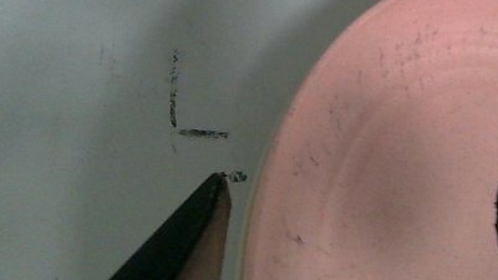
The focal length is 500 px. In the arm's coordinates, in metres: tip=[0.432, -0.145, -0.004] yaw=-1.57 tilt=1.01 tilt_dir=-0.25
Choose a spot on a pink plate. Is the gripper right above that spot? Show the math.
Pink plate: pixel (469, 166)
Spot straight below the gripper: (268, 214)
Error right in the picture ~ 0.085 m
Error up in the picture ~ 0.026 m
Picture right, in the arm's axes = (cos(yaw), sin(yaw)) = (cos(-1.57), sin(-1.57)) = (0.001, -1.000)
Picture up, in the arm's axes = (-sin(yaw), cos(yaw)) = (1.000, 0.001)
Move = error right * picture right + error up * picture up = 0.085 * (0.001, -1.000) + 0.026 * (1.000, 0.001) = (0.026, -0.085) m
New position = tip + move = (0.432, -0.145) + (0.026, -0.085) = (0.458, -0.230) m
Length of the move = sqrt(0.026**2 + (-0.085)**2) = 0.089 m
Lined up (within 0.02 m)? 0.089 >= 0.02, so no
